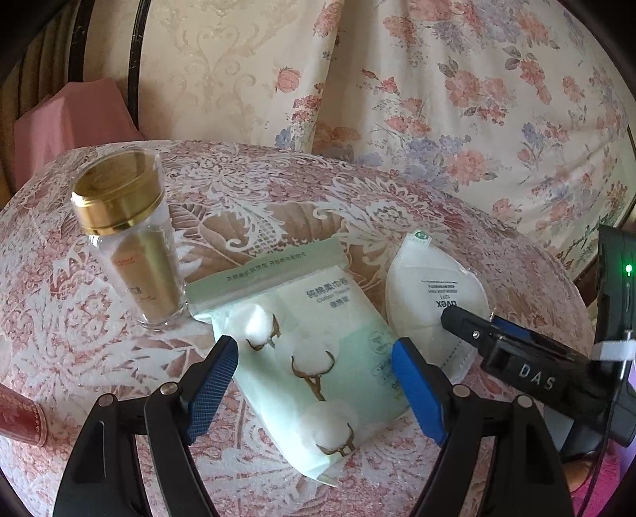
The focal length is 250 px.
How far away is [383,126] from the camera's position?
48.0 centimetres

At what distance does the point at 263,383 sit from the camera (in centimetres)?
10.5

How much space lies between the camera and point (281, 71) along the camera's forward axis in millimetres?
387

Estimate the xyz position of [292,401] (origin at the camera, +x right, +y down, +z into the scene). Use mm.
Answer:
(-9, 56, 98)

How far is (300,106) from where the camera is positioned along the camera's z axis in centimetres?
38.5

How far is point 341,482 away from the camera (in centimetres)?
10.1

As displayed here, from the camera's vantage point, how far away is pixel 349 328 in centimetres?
11.9

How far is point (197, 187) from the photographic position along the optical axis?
23.2 cm

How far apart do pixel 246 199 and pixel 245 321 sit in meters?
0.16

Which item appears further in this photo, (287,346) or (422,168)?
(422,168)

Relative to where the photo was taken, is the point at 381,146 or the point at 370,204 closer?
the point at 370,204

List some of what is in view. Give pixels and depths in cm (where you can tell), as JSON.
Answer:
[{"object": "pink lace cloth", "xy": [278, 207]}, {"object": "gold cap", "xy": [119, 189], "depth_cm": 6.6}, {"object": "red cylinder", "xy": [20, 414]}, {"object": "mask", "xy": [433, 298], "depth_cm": 17.2}]

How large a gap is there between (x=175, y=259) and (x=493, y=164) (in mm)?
753

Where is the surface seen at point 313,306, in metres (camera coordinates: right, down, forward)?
(-0.001, 0.016, 0.124)

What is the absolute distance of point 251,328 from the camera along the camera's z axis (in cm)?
11.7

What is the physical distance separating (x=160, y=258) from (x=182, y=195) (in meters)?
0.15

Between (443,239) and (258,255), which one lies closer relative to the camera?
(258,255)

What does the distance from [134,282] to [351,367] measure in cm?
11.5
